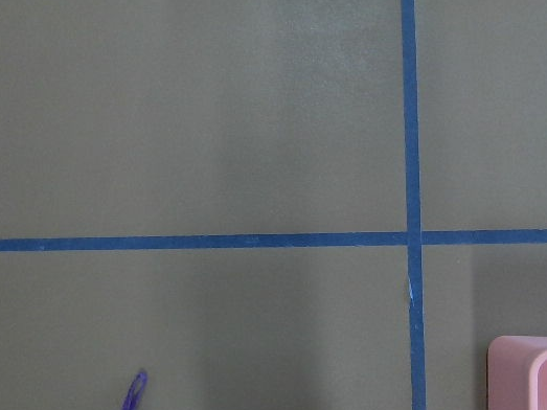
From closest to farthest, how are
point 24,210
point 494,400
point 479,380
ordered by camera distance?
point 494,400
point 479,380
point 24,210

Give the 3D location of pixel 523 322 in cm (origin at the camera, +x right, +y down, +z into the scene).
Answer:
(17.9, 8.4, 33.6)

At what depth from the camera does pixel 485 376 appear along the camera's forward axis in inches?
13.23

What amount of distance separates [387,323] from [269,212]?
12.1 centimetres

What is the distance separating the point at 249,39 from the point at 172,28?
6.4 centimetres

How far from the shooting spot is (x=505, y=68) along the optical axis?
0.356 meters

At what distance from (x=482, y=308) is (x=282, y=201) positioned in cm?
16.6

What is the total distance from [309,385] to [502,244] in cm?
17.5

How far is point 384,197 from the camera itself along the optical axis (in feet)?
1.177

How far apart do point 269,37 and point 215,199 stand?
0.438 ft

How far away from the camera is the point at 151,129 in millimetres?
389

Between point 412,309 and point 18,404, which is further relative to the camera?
point 18,404

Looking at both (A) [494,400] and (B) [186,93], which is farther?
(B) [186,93]

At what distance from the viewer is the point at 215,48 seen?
1.275 feet

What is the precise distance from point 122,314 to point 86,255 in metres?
0.055

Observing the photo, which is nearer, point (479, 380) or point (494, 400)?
point (494, 400)

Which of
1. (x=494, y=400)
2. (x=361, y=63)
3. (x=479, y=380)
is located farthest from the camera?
(x=361, y=63)

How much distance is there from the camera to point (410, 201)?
35.6 cm

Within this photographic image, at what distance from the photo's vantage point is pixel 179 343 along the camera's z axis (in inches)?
14.52

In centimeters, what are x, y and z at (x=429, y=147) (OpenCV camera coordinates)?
(11.6, -4.3, 35.8)

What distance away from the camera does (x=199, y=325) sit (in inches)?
14.49

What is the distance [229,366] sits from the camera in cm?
36.2

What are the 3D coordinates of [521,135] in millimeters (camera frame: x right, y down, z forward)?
(182, -51, 350)
